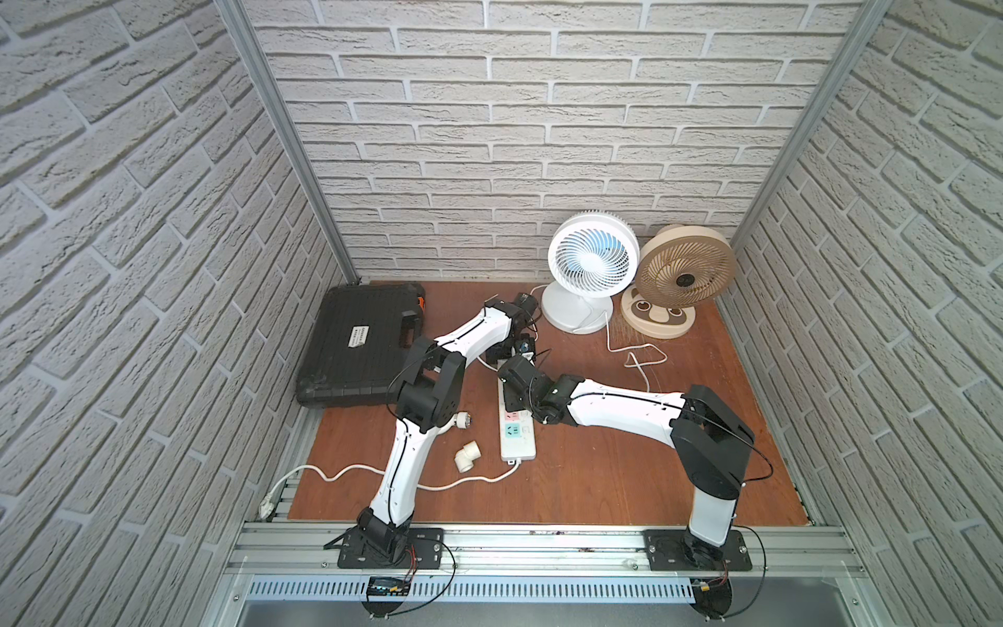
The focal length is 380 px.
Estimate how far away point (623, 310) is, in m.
1.140
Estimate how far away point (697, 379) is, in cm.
101.2
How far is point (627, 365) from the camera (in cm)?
101.9
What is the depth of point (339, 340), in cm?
98.7
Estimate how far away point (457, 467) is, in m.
0.840
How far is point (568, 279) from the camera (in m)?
0.980
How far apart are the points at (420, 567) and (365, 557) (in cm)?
11.0
